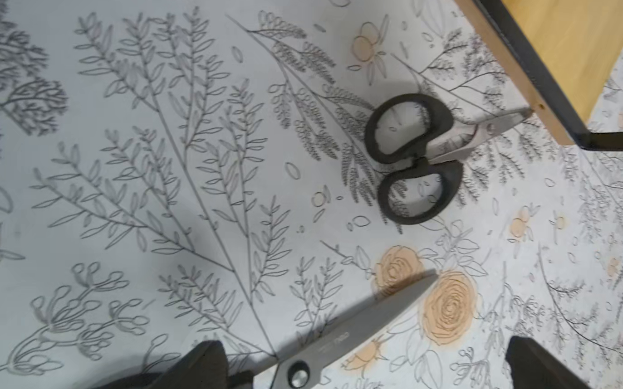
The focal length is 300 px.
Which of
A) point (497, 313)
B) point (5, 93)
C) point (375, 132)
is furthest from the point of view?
point (497, 313)

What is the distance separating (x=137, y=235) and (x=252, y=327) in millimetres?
55

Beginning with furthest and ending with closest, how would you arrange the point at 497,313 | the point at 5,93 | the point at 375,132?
the point at 497,313
the point at 375,132
the point at 5,93

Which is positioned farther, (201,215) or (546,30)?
(546,30)

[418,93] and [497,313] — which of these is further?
[497,313]

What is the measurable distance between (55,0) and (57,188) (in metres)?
0.06

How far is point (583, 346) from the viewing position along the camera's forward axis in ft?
0.67

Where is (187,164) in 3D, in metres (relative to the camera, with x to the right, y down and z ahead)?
(-0.044, -0.011, 0.121)

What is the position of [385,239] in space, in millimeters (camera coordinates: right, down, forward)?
(38, 21, 148)

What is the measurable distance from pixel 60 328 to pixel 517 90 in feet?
0.76

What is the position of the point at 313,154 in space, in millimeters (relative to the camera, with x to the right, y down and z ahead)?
(2, -16, 134)

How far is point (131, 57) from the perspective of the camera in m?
0.11

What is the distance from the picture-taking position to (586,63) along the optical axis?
163 mm

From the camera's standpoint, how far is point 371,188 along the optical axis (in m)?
0.14

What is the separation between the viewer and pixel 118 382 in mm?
123

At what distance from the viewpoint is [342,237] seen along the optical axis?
14.2 centimetres

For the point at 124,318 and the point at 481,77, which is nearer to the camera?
the point at 124,318

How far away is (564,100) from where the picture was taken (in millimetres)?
158

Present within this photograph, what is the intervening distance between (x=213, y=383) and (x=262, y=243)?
1.87 inches

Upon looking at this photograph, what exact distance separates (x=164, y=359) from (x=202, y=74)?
0.10 metres

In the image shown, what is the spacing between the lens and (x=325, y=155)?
13.5cm

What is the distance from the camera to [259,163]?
12.8 centimetres

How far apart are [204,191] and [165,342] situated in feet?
0.18
